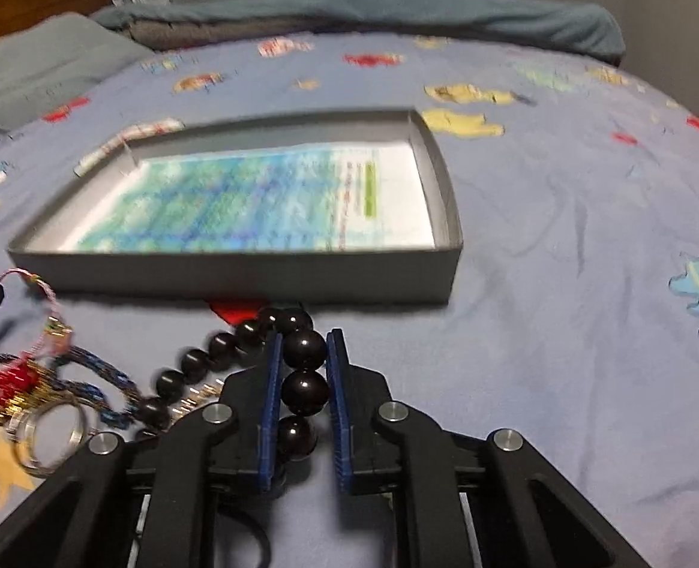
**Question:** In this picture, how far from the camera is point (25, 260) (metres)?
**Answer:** 0.179 m

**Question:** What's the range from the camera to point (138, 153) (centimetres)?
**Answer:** 32.1 cm

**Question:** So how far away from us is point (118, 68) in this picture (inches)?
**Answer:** 30.2 in

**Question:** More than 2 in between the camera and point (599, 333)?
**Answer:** Yes

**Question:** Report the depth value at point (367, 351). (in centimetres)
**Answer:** 16.1 cm

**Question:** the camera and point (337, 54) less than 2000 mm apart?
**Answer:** Yes

